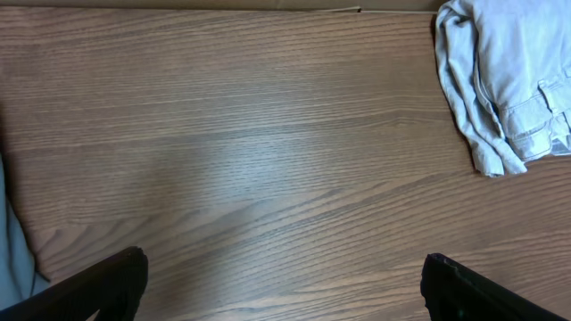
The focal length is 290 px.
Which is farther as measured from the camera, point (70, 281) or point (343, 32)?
point (343, 32)

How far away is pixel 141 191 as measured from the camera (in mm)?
339

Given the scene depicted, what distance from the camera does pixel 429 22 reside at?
18.26 inches

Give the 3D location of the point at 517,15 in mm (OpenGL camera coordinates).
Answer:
(327, 208, -408)

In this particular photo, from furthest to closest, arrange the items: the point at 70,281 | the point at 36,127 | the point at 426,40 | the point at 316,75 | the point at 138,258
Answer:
the point at 426,40
the point at 316,75
the point at 36,127
the point at 138,258
the point at 70,281

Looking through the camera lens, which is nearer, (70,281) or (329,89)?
(70,281)

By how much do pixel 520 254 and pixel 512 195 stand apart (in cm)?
9.5

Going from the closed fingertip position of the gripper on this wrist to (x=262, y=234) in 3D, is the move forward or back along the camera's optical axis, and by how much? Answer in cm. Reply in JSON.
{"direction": "forward", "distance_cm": 27.2}

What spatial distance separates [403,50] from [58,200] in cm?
50.1

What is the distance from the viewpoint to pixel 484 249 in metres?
0.447

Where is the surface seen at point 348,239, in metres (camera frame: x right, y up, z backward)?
(0.084, -0.106, -0.394)

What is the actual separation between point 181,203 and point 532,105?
0.497m

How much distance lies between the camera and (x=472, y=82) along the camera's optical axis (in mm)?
443

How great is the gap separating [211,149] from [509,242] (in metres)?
0.484

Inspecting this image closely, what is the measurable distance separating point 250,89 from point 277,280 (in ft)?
0.816

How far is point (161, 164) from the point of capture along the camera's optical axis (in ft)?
1.138

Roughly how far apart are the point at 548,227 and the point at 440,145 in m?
0.245

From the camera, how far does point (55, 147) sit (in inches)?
12.68

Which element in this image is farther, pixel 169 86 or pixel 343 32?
pixel 343 32

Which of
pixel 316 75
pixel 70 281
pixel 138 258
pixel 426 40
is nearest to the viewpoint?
pixel 70 281

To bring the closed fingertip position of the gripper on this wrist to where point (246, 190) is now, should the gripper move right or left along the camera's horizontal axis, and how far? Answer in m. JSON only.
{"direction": "left", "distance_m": 0.050}

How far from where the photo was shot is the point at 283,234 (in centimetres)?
37.4

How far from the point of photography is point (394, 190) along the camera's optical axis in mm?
419

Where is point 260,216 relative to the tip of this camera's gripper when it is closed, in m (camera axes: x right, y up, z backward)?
(-0.032, -0.036, -0.274)

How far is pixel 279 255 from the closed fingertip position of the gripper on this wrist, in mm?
288

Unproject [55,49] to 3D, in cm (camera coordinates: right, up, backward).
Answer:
(-26.8, 13.0, -33.2)

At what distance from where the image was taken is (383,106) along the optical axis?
0.428 metres
